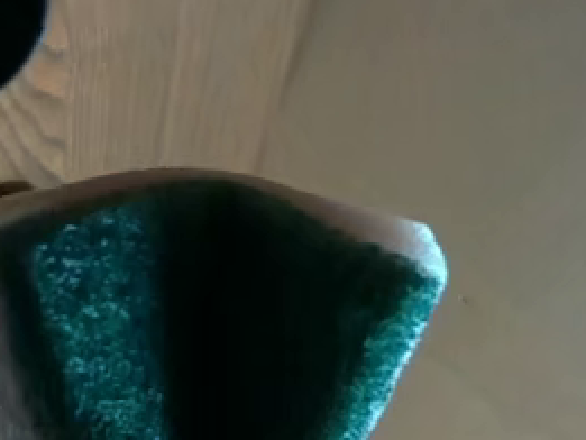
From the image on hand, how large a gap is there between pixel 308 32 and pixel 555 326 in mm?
290

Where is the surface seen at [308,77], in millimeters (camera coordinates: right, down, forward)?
(10, -111, 596)

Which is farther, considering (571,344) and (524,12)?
(571,344)

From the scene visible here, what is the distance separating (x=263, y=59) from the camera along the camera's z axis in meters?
0.545

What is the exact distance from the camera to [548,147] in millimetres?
506

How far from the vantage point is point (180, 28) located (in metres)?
0.412

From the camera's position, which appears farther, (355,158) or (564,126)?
(355,158)

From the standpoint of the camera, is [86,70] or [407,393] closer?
[86,70]

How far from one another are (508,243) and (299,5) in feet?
0.755

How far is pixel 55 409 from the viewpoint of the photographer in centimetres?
7.1

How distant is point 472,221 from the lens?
0.574m

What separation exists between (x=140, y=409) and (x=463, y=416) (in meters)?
0.676

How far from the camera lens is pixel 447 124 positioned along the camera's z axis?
0.544 metres

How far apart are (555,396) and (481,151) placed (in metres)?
0.223

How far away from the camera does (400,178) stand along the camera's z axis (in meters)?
0.596

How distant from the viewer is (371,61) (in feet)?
1.819

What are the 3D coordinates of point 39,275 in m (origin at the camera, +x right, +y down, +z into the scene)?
(-0.026, 0.006, 0.073)

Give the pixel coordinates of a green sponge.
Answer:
(205, 358)
